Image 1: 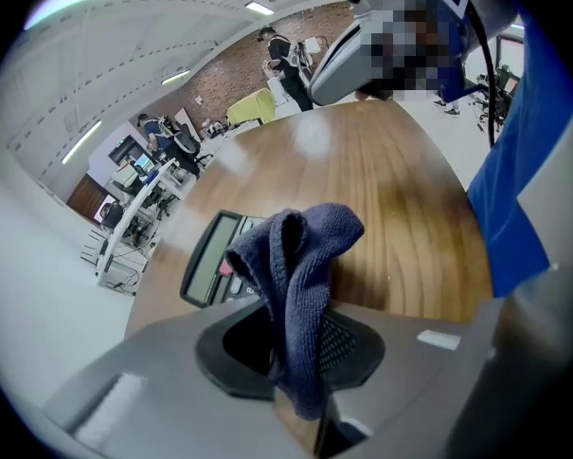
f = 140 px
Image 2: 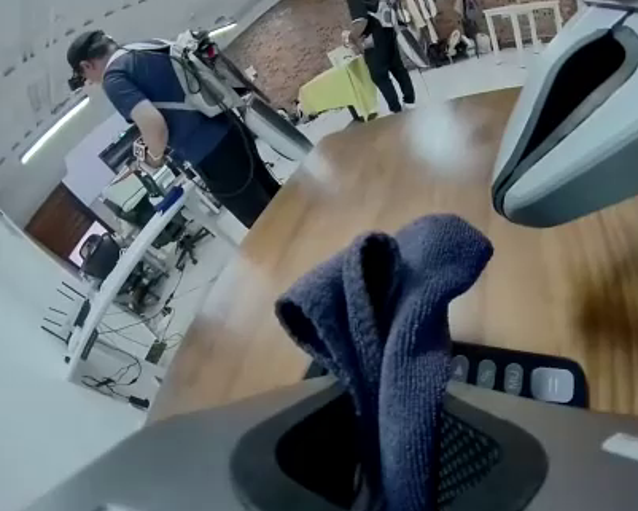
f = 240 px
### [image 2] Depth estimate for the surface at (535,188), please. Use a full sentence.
The distance between the lens and the surface at (535,188) is 62 millimetres.

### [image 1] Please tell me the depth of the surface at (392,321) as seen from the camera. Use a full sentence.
The camera sees the surface at (392,321) at a depth of 56 millimetres.

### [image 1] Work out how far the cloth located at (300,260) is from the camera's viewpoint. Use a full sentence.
The cloth located at (300,260) is at a depth of 88 millimetres.

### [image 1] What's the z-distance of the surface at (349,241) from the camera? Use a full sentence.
Judging by eye, the surface at (349,241) is 98 millimetres from the camera.

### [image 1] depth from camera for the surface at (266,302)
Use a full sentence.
From the lens, the surface at (266,302) is about 83 millimetres away.

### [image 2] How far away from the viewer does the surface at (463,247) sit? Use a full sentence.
The surface at (463,247) lies at roughly 89 millimetres from the camera.

